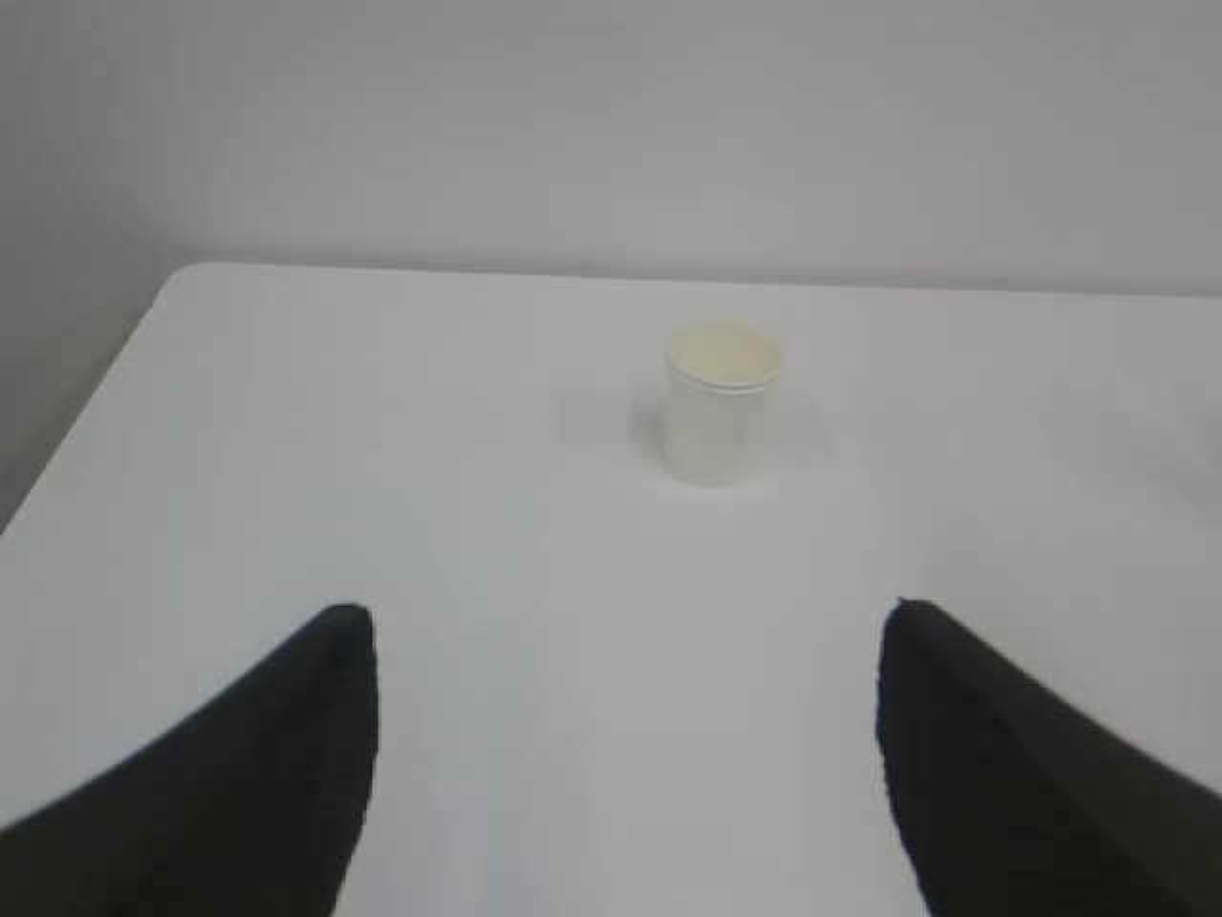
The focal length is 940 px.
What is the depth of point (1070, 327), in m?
0.772
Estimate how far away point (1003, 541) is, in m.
0.564
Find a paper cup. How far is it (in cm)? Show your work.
Location: (722, 363)
Endpoints: (699, 485), (731, 323)
Size in the image = √((731 − 699)² + (485 − 323)²) = 165 px
Actual size ≈ 10.3 cm
Depth = focal length × actual size / size in the image = 940 × 10.3 / 165 = 58.7 cm
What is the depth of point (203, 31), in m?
0.654
